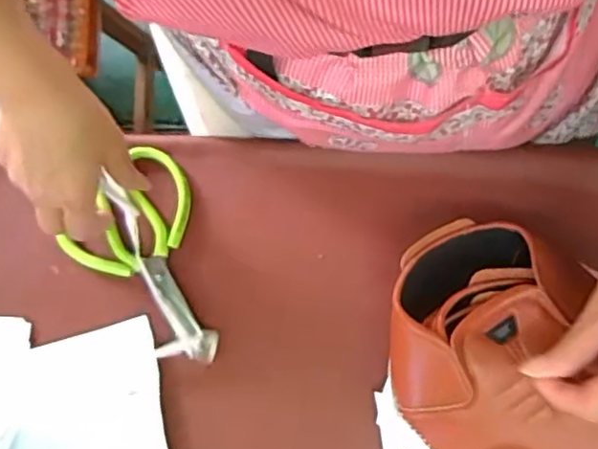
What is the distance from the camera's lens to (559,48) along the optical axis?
38.2 centimetres

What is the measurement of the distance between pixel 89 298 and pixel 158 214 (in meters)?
0.091

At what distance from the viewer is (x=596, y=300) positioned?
35.1 centimetres

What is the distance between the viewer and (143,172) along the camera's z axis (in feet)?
1.915

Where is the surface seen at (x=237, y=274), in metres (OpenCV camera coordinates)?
(-0.047, 0.043, 0.562)

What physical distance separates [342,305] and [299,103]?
0.201 m

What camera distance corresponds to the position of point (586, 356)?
0.353 m

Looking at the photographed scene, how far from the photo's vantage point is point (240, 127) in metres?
0.584

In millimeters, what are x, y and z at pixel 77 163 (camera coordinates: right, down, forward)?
(-151, -44, 481)

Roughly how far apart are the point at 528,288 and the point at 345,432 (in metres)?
0.190

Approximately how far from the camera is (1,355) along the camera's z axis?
0.572 meters

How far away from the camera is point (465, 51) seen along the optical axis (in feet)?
1.163

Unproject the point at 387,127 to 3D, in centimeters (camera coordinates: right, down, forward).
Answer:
(5.9, -6.1, 38.7)

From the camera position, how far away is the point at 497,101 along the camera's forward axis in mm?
376

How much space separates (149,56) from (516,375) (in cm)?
102.6

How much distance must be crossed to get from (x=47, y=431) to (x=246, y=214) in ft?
0.767

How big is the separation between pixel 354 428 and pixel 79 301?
26.0 centimetres

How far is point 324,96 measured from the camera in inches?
15.14
